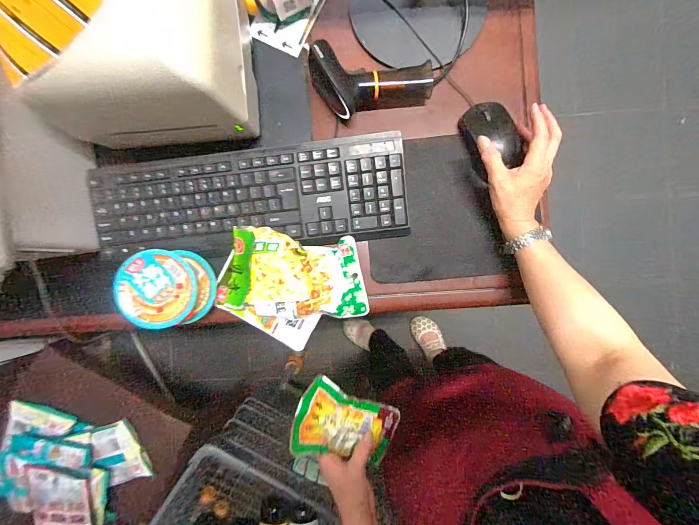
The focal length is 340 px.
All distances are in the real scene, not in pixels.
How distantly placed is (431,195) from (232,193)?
0.909 ft

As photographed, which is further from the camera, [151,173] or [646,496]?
[151,173]

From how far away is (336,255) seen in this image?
45.8 cm

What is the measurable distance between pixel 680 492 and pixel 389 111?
49.5 cm

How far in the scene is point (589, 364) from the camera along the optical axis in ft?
1.142

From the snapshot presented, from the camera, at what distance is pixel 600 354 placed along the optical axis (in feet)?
1.123

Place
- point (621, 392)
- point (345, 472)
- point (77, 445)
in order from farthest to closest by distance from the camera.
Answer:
point (77, 445), point (345, 472), point (621, 392)

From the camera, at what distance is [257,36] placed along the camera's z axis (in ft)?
1.568

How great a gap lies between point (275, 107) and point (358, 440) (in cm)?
47.7

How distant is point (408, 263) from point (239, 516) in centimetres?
76.5

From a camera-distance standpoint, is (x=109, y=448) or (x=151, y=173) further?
(x=109, y=448)

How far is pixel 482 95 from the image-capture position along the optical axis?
1.525ft

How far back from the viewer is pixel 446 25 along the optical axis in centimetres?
47.1

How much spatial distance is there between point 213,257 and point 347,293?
0.192 metres

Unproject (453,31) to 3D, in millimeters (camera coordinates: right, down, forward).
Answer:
(144, -320, 471)

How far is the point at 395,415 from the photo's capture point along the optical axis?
492 mm

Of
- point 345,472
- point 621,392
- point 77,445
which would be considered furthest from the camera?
point 77,445

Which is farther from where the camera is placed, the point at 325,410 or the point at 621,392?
the point at 325,410

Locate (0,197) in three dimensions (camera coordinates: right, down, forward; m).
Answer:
(-0.342, -0.064, 0.333)

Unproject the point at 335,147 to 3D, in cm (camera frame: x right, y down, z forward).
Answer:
(-1.8, -15.1, 44.6)

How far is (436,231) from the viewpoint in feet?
1.601

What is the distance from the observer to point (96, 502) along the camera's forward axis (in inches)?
30.39

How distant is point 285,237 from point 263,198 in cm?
6.4
